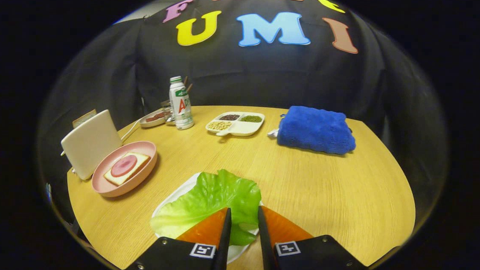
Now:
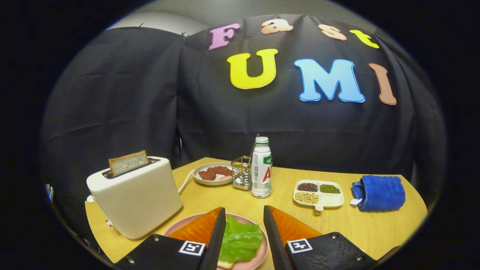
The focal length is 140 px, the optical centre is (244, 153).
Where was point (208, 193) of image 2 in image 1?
[146, 133]
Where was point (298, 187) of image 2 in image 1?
[219, 118]
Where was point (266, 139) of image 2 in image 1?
[178, 77]
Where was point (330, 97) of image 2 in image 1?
[270, 41]
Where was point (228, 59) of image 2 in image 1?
[177, 26]
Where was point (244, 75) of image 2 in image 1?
[189, 35]
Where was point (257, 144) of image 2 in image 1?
[172, 82]
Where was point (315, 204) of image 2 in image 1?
[222, 130]
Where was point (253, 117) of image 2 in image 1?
[195, 66]
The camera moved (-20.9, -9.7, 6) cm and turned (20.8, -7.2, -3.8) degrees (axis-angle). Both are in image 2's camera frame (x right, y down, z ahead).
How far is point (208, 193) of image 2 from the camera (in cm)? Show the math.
In image 1: (146, 133)
Lens distortion: too large to triangulate
Depth ≈ 45.8 cm
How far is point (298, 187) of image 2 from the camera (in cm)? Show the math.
In image 1: (219, 118)
Lens distortion: too large to triangulate
Depth ≈ 43.8 cm
